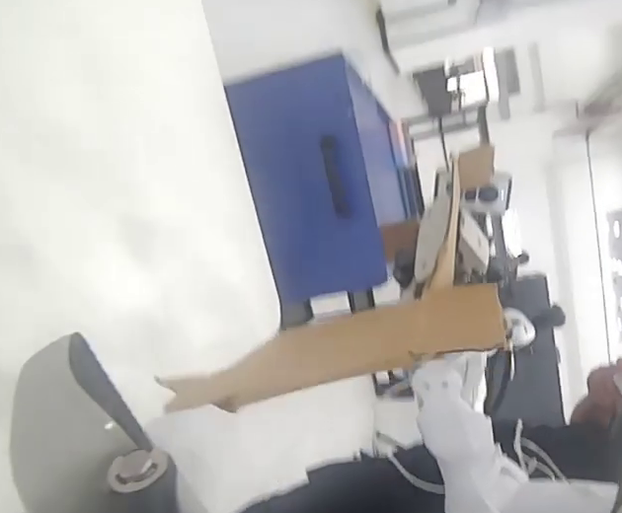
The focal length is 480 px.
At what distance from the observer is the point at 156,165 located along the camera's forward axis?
0.565 m

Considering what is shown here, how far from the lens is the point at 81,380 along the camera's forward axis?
0.098 meters

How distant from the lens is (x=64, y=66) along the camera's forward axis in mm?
476

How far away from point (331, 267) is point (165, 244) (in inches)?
14.81

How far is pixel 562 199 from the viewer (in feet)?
22.094

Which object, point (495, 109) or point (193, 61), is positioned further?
point (495, 109)

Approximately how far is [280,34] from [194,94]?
9.059 ft

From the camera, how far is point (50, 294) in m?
0.397

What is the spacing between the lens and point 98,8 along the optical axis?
539 mm

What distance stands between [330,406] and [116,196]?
7.631ft

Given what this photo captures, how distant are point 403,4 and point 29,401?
6685 mm

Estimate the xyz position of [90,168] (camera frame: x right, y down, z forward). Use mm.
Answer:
(-191, -75, 473)

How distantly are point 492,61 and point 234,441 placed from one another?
264.38 inches

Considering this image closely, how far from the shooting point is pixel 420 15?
6.047 meters

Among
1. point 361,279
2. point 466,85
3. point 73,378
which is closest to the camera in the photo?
point 73,378

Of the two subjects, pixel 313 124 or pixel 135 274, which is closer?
pixel 135 274

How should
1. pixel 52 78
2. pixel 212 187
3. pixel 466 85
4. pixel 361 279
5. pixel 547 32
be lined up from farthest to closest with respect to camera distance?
1. pixel 466 85
2. pixel 547 32
3. pixel 361 279
4. pixel 212 187
5. pixel 52 78

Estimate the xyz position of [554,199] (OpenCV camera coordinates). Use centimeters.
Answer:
(362.6, -91.1, 677.9)

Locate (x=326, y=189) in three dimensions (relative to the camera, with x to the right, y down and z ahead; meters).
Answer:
(0.028, -0.114, 0.860)

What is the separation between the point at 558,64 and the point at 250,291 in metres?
7.273

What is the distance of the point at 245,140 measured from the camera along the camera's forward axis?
898mm

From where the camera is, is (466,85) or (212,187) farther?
(466,85)

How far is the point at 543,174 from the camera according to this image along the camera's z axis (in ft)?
22.487
